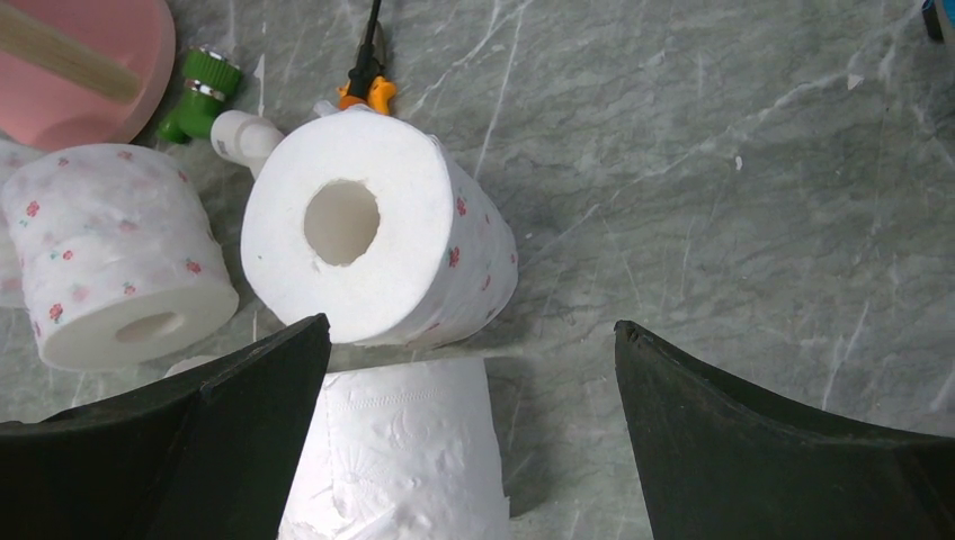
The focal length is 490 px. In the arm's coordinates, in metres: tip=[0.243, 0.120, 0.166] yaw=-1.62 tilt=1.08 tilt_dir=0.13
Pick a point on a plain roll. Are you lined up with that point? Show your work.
Plain roll: pixel (395, 480)
Spot straight below the gripper: (560, 342)
Error right in the picture: about -0.053 m
Error up in the picture: about -0.061 m
Picture right, in the arm's axes = (cos(yaw), sin(yaw)) = (cos(-1.62), sin(-1.62)) = (-0.049, -0.999)
Picture up, in the arm's axes = (-sin(yaw), cos(yaw)) = (0.999, -0.049)
Move = error right * picture right + error up * picture up = -0.053 * (-0.049, -0.999) + (-0.061) * (0.999, -0.049) = (-0.058, 0.056) m
Goal = tip + move = (0.243, 0.120) + (-0.058, 0.056) = (0.185, 0.176) m
Distance to move = sqrt((-0.058)^2 + 0.056^2) = 0.081 m
Lined up (within 0.02 m)? 0.081 >= 0.02, so no
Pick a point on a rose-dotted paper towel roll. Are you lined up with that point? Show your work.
Rose-dotted paper towel roll: pixel (131, 295)
Spot straight below the gripper: (560, 342)
Error right in the picture: about -0.230 m
Error up in the picture: about 0.025 m
Picture right, in the arm's axes = (cos(yaw), sin(yaw)) = (cos(-1.62), sin(-1.62)) = (-0.049, -0.999)
Picture up, in the arm's axes = (-sin(yaw), cos(yaw)) = (0.999, -0.049)
Move = error right * picture right + error up * picture up = -0.230 * (-0.049, -0.999) + 0.025 * (0.999, -0.049) = (0.036, 0.229) m
Goal = tip + move = (0.243, 0.120) + (0.036, 0.229) = (0.279, 0.349) m
Distance to move = sqrt(0.036^2 + 0.229^2) = 0.232 m
Lined up (within 0.02 m)? 0.232 >= 0.02, so no
